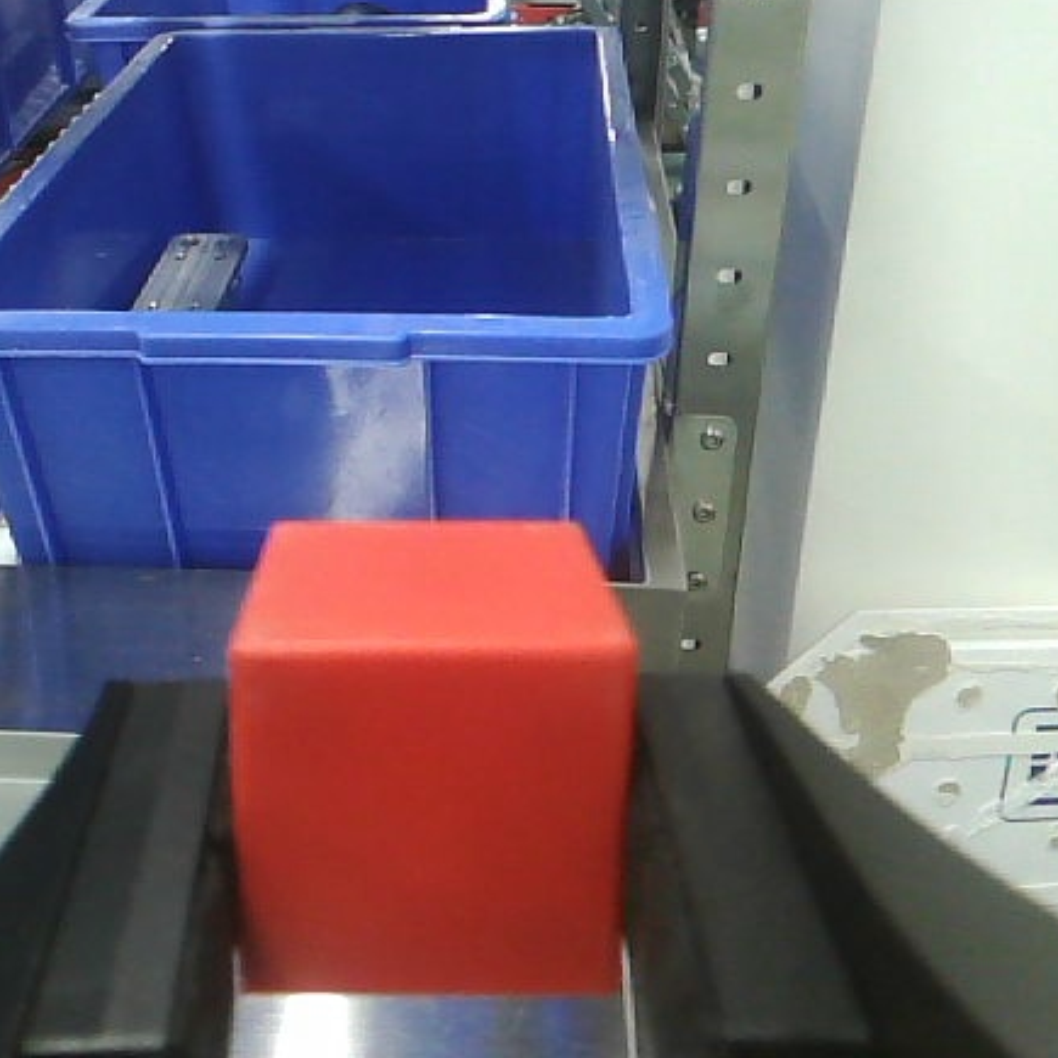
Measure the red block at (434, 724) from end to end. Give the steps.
True span ≈ 4.2 cm
Edge pixels: (434, 524), (434, 991)
Span in pixels = 991 - 524 = 467 px
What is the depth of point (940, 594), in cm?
80.2
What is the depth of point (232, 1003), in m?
0.10
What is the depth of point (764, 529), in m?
0.87
